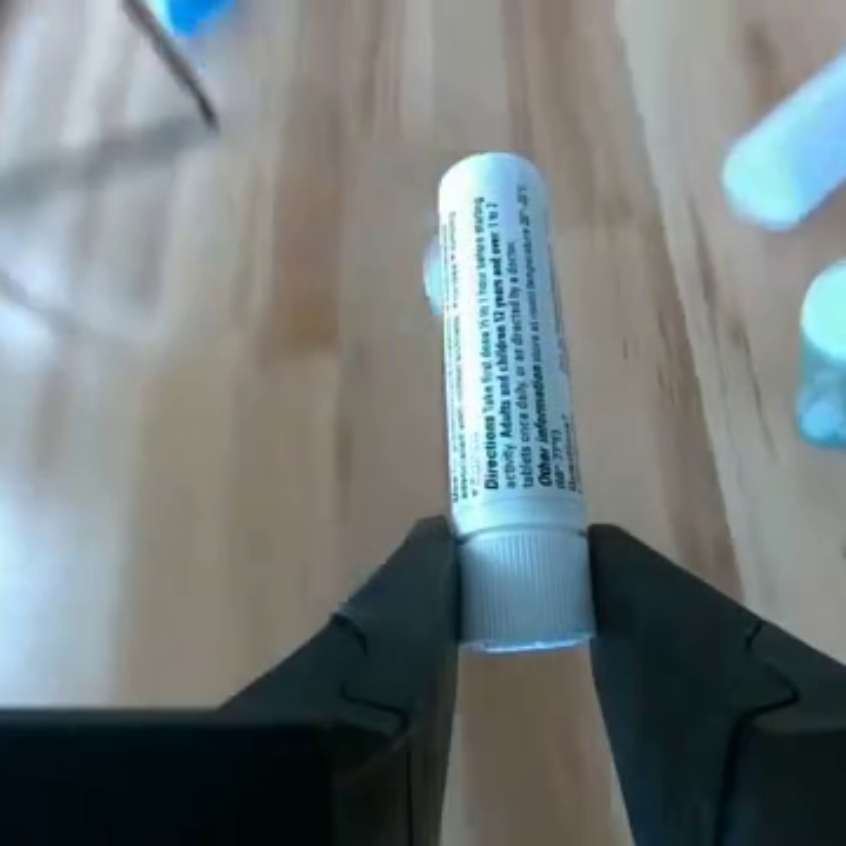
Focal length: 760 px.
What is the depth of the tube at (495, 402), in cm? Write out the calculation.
Real span ≈ 1.8 cm
Edges: (445, 407), (569, 397)
Span in the image = √((569 - 445)² + (407 - 397)²) = 124 px
Depth = focal length × real span / span in the image = 760 × 1.8 / 124 = 11.0 cm
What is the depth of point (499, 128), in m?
0.33
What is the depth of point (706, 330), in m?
0.26
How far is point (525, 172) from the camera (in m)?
0.13
